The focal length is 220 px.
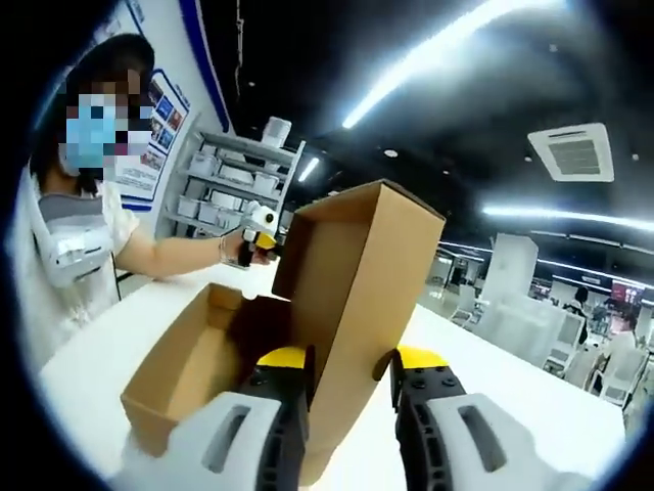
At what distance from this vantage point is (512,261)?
4.23 metres

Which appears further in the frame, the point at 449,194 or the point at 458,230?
the point at 458,230

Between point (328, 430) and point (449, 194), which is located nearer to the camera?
point (328, 430)

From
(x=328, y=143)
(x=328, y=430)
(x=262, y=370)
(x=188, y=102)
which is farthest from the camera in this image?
(x=328, y=143)

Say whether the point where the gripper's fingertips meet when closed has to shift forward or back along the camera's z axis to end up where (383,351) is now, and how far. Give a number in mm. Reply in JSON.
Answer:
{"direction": "back", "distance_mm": 33}

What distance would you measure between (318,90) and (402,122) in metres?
1.17

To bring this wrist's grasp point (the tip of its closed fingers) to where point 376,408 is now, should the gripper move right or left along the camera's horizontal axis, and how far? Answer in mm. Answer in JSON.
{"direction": "right", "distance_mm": 36}

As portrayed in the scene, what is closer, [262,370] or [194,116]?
[262,370]

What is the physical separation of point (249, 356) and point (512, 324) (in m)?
1.09

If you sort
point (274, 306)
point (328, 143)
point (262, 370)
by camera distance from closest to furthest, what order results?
point (262, 370) < point (274, 306) < point (328, 143)

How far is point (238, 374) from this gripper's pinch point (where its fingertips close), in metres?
0.22

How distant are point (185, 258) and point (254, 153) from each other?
277.2 cm

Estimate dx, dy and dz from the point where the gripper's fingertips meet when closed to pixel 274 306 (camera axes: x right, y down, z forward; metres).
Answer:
(-0.136, 0.045, 0.230)

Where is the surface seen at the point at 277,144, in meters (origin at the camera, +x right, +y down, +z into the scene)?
(-0.847, -1.317, 2.375)

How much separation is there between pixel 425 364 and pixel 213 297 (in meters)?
0.36

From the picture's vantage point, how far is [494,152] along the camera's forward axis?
2.06 metres

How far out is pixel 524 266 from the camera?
4012 millimetres

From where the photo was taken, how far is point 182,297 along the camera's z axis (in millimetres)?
367

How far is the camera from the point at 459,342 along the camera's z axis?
675mm

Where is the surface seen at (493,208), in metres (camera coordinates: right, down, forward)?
(2.938, -0.822, 3.470)

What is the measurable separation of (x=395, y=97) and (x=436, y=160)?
131.2 cm

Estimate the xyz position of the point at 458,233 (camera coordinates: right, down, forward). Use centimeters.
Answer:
(302.4, -42.3, 515.9)

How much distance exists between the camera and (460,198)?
3.78 metres

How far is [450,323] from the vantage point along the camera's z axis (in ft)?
3.11

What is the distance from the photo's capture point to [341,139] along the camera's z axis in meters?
3.34

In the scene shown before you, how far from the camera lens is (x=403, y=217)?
8.5cm

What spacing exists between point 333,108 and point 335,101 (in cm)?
17.5
